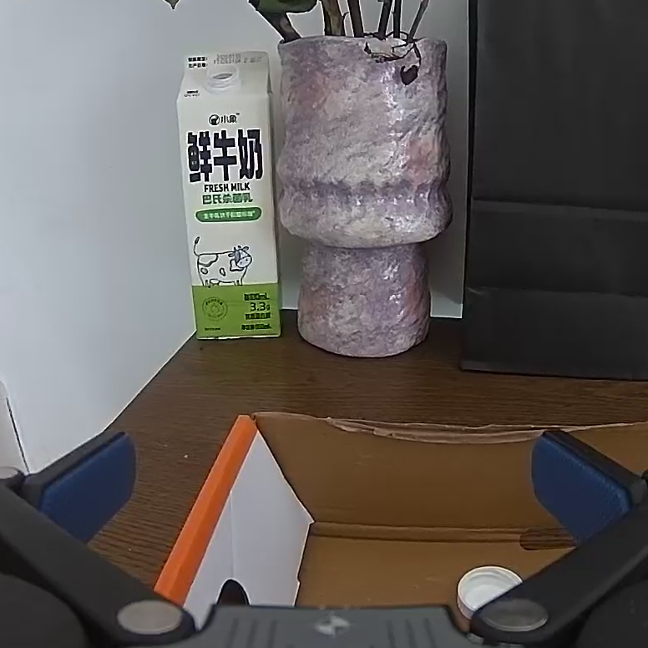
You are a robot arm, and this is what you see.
Point to a black paper bag, then give the depth in centimetres. Answer "missing" if you can't see it. (632, 158), 40.0 centimeters
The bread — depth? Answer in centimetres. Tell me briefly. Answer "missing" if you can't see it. missing
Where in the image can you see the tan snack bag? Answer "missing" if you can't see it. missing
Point to the open cardboard box. Answer "missing" if you can't see it. (424, 476)
